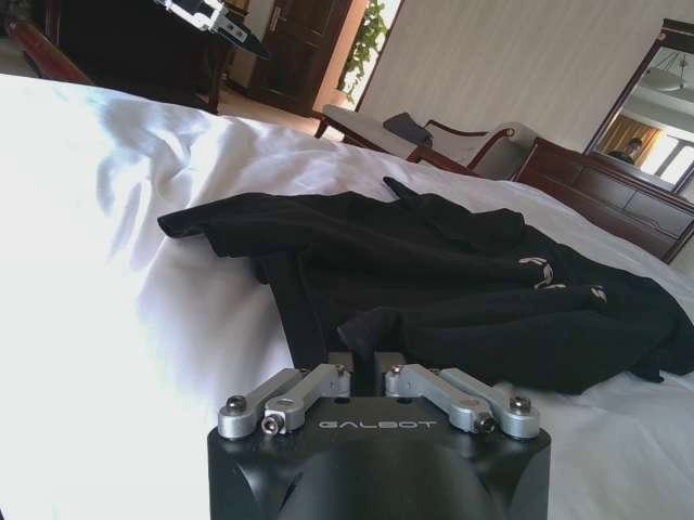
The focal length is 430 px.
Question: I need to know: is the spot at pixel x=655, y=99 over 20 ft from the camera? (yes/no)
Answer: No

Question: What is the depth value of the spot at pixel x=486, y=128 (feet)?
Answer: Roughly 13 ft.

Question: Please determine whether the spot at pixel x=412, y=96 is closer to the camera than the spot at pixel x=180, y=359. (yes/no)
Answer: No

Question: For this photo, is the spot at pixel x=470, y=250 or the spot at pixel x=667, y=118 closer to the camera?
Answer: The spot at pixel x=470, y=250 sits closer.

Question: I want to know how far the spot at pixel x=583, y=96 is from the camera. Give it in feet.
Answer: That's 11 ft.

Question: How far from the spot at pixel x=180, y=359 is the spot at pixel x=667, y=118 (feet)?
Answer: My estimate is 12 ft.

